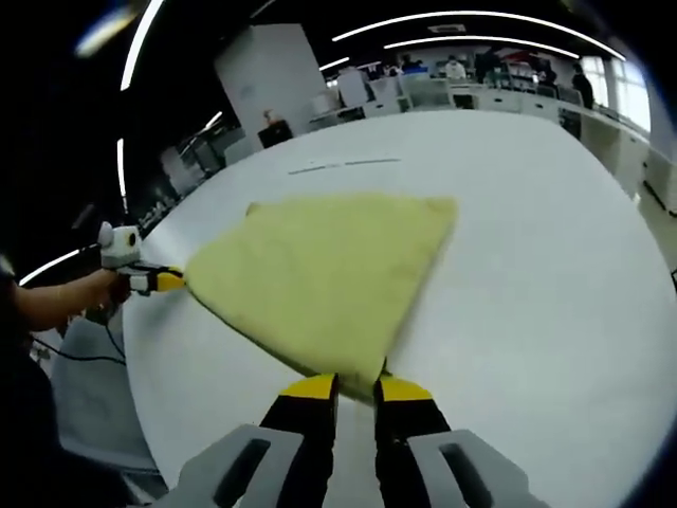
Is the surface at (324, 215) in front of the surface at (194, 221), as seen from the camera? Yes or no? yes
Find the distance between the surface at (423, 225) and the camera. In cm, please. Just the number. 20.9
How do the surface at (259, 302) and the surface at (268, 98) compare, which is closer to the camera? surface at (259, 302)
